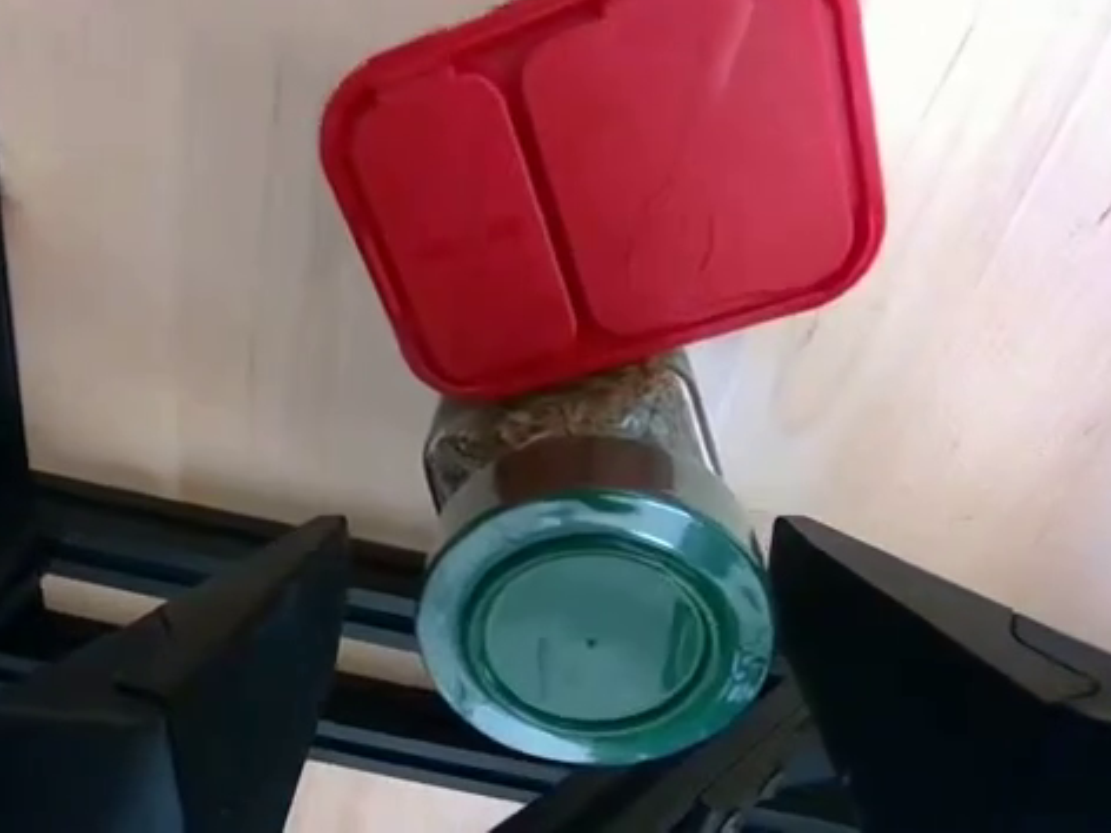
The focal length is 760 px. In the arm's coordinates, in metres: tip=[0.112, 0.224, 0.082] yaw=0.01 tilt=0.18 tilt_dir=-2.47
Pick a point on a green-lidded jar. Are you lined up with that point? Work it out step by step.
Green-lidded jar: at (601, 622)
Going straight down, the gripper lands at: (559, 540)
Error right in the image ≈ 0.006 m
Error up in the image ≈ 0.004 m
Image right, in the arm's axes = (cos(yaw), sin(yaw)) = (cos(0.01), sin(0.01)) = (1.000, 0.010)
Image up, in the arm's axes = (-sin(yaw), cos(yaw)) = (-0.010, 1.000)
Move = error right · image right + error up · image up = 0.006 · (1.000, 0.010) + 0.004 · (-0.010, 1.000) = (0.006, 0.004) m
Goal = tip + move = (0.112, 0.224) + (0.006, 0.004) = (0.118, 0.228) m
Distance to move = √(0.006² + 0.004²) = 0.007 m
Lined up (within 0.02 m)? 0.007 < 0.02, so yes
